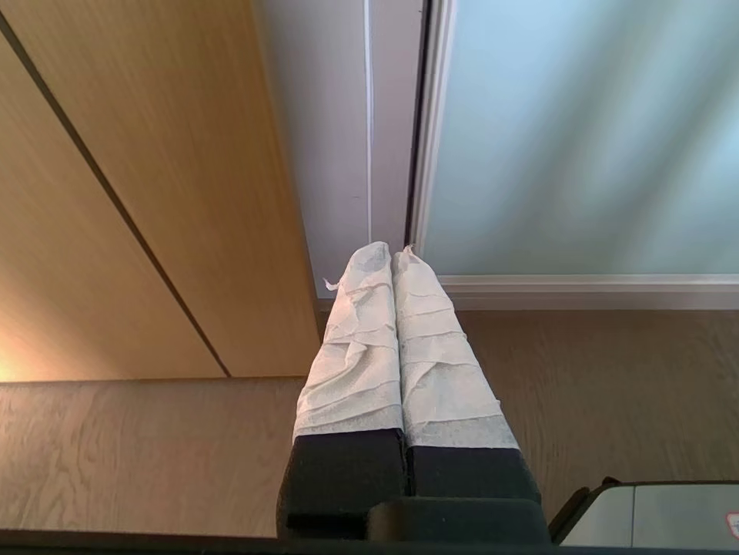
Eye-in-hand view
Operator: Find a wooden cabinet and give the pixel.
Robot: (75, 192)
